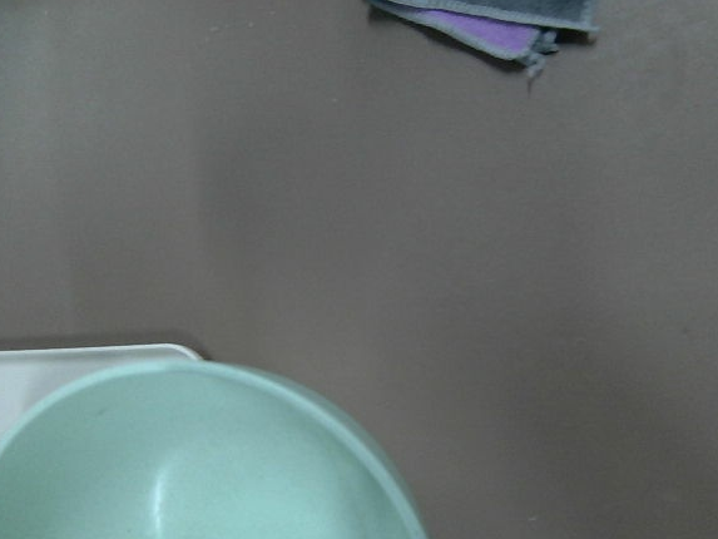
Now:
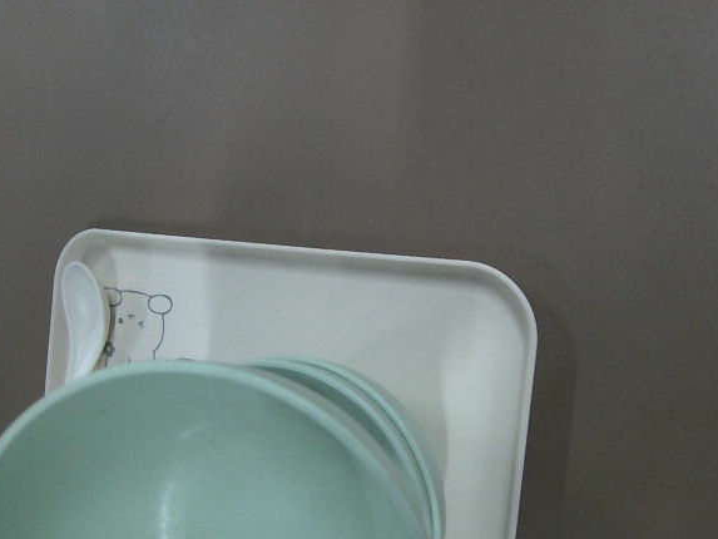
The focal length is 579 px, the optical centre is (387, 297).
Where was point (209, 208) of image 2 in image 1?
[3, 323]
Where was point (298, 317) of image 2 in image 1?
hidden
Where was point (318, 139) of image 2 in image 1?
[66, 266]
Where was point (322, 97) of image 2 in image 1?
[63, 235]
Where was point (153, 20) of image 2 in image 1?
out of view
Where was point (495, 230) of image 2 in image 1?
[183, 315]
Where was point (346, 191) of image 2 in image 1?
[90, 300]
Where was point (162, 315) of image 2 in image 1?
out of view
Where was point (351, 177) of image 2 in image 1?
[91, 290]
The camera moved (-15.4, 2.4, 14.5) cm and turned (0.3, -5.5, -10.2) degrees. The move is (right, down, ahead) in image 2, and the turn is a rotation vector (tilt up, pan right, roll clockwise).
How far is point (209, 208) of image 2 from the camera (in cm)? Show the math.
Match in image 1: (3, 323)
Lens distortion: small
With the camera's turn undone = (3, 323) rotated by (-0.3, 5.5, 10.2) degrees = (79, 265)
Parallax in x = 79 - 209 = -130 px
Pixels from centre = 79 - 387 = -308 px
Depth = (focal length · move right - pixels from centre · move ahead) / parallax = (579 · (-15.4) - (-308) · 14.5) / (-130) = (-8916.6 - (-4466)) / (-130) = -4450.6 / (-130) = 34.2 cm
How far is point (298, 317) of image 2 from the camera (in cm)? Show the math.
Match in image 1: hidden, so can't triangulate
Estimated depth ≈ 31.2 cm
